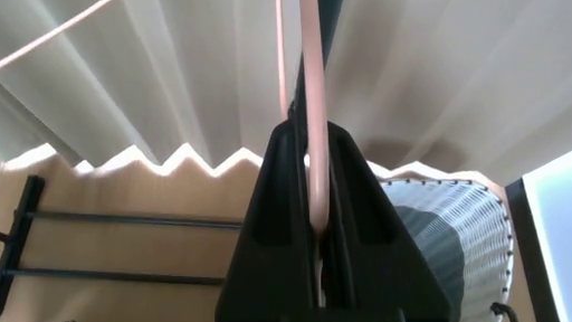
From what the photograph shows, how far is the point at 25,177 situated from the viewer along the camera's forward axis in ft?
3.321

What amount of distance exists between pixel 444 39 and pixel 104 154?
2.991 ft

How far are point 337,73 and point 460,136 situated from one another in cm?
41.7

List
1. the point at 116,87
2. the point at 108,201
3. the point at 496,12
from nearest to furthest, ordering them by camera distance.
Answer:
1. the point at 496,12
2. the point at 116,87
3. the point at 108,201

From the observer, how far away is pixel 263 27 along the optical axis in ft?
2.092

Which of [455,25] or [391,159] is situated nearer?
[455,25]

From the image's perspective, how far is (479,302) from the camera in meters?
0.657

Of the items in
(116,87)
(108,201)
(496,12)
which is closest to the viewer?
(496,12)

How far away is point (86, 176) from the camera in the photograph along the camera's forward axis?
1032 millimetres

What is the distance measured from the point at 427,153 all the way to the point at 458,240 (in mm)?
318

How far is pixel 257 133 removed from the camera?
3.370 feet

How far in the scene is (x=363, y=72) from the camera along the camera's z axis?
30.14 inches

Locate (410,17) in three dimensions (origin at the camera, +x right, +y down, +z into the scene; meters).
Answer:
(0.220, -0.253, 0.629)

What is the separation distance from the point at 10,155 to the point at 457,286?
1.171 meters

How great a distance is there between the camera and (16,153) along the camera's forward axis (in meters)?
1.002

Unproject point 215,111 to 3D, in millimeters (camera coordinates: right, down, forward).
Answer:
(-177, -125, 912)

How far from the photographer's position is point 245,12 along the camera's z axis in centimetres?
60.1

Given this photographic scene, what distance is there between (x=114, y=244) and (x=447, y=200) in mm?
844

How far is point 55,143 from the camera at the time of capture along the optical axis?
93.7 cm

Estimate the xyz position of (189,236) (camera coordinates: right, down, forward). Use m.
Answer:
(-0.265, 0.208, 1.011)

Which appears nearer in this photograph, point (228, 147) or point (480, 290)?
point (480, 290)

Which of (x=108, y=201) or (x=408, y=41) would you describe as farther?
(x=108, y=201)

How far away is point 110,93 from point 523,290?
3.948ft
